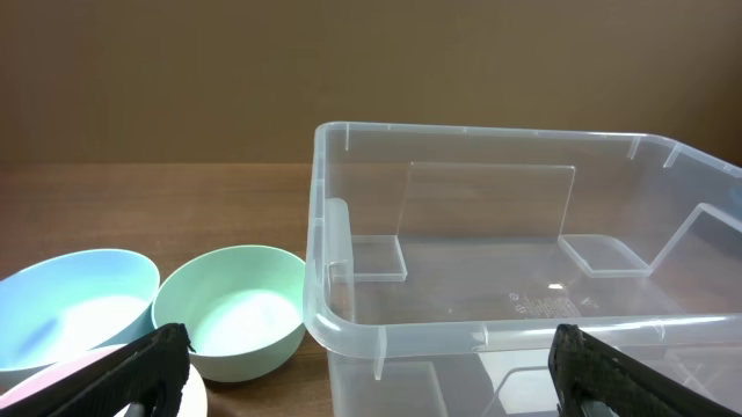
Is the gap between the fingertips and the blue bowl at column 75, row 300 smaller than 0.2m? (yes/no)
No.

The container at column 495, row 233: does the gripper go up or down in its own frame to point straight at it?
Move the gripper down.

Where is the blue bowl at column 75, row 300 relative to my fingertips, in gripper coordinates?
It's 0.250m to the left, 0.135m down and 0.177m forward.

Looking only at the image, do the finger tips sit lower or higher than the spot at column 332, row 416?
The finger tips are higher in the image.

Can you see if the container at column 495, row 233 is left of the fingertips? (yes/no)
No.

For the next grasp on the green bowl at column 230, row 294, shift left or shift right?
Left, I think.

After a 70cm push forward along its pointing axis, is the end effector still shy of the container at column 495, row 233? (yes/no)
No.

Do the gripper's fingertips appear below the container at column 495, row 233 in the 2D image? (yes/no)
Yes.

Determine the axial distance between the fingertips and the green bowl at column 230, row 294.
The green bowl at column 230, row 294 is 0.198m ahead.

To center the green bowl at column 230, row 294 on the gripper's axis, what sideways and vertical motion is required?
It's 0.127m to the left and 0.145m down.

